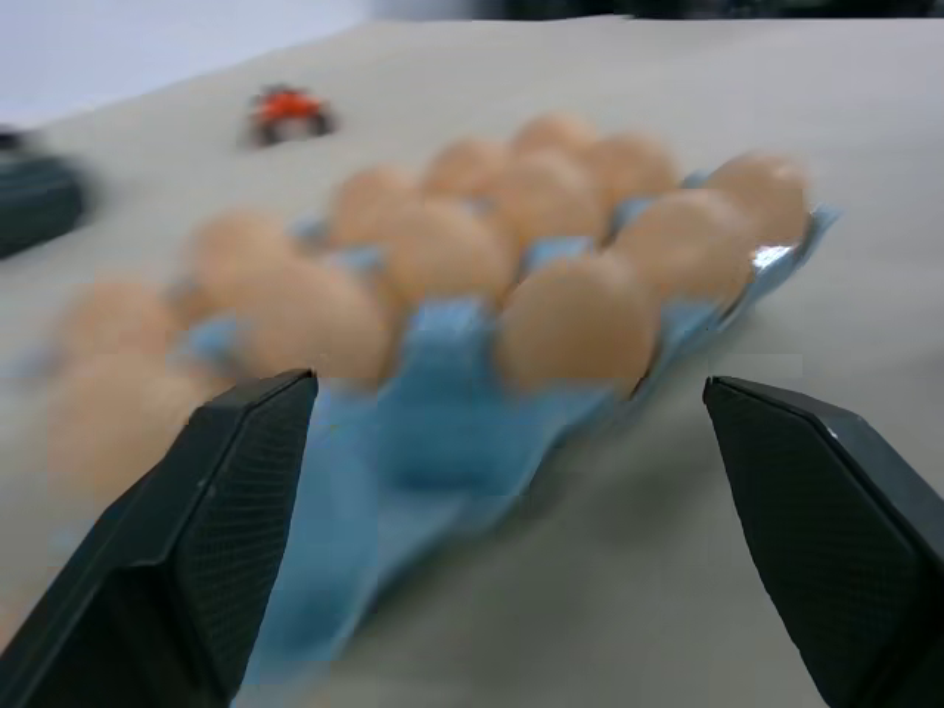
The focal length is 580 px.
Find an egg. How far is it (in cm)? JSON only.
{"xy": [578, 323], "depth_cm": 13.3}
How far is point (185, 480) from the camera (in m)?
0.06
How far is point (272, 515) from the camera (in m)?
0.08
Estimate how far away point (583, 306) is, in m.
0.13
